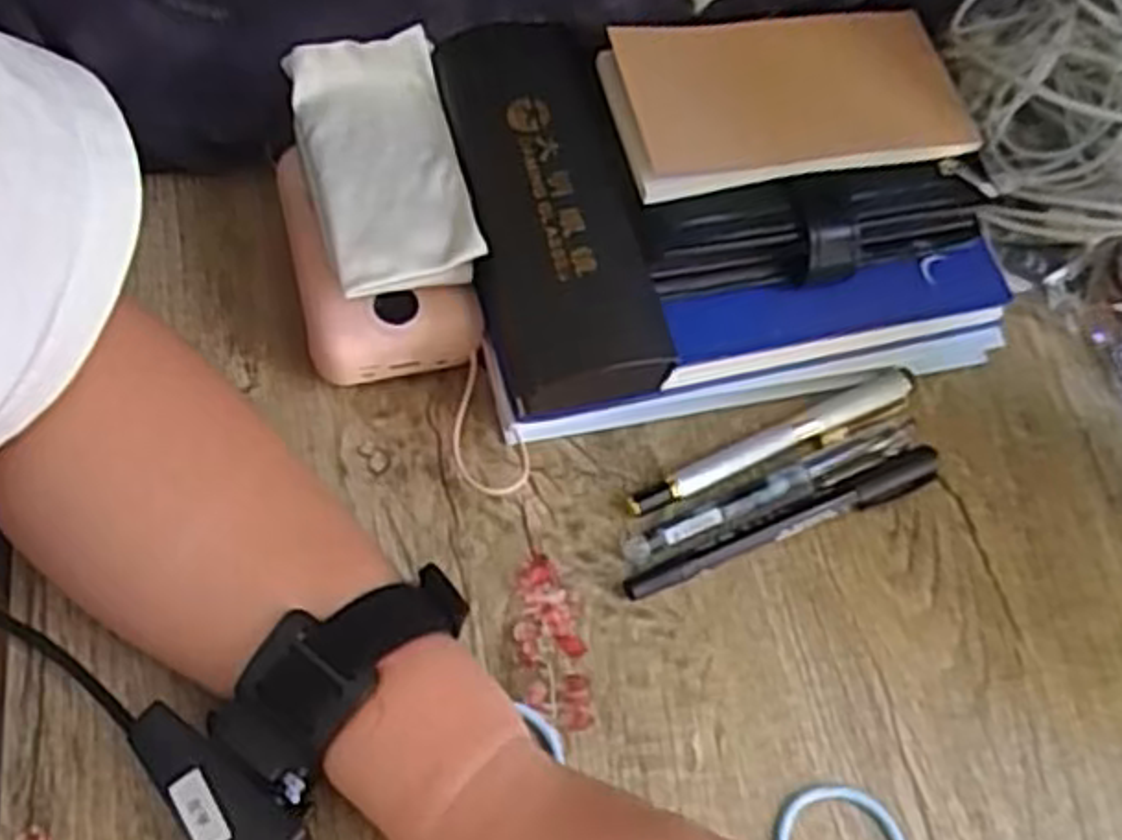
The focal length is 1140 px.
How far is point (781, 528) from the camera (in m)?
0.438
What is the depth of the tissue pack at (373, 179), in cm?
44.4
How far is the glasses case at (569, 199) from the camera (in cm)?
44.2
